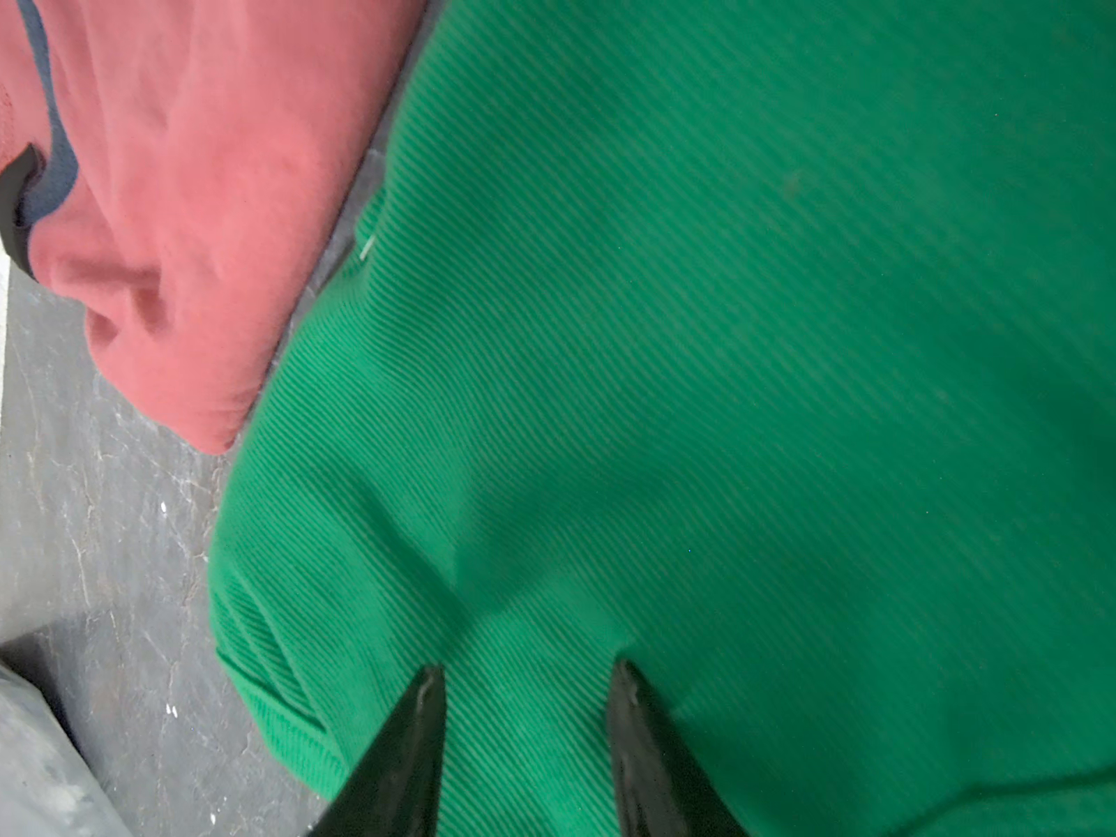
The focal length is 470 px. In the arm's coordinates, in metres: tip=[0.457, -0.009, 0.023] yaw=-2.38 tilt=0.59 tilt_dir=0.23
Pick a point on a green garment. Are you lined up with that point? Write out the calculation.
Green garment: at (750, 385)
Spot straight below the gripper: (543, 685)
Gap right in the image ≈ 0.034 m
Gap up in the image ≈ 0.059 m
Image right, in the arm's axes = (cos(yaw), sin(yaw)) = (cos(-2.38), sin(-2.38)) = (-0.724, -0.690)
Image up, in the arm's axes = (-sin(yaw), cos(yaw)) = (0.690, -0.724)
Move = gap right × image right + gap up × image up = 0.034 × (-0.724, -0.690) + 0.059 × (0.690, -0.724) = (0.016, -0.066) m
Goal = tip + move = (0.457, -0.009) + (0.016, -0.066) = (0.473, -0.075) m
Distance to move = √(0.016² + (-0.066)²) = 0.068 m
Lined up (within 0.02 m)? 0.068 ≥ 0.02, so no
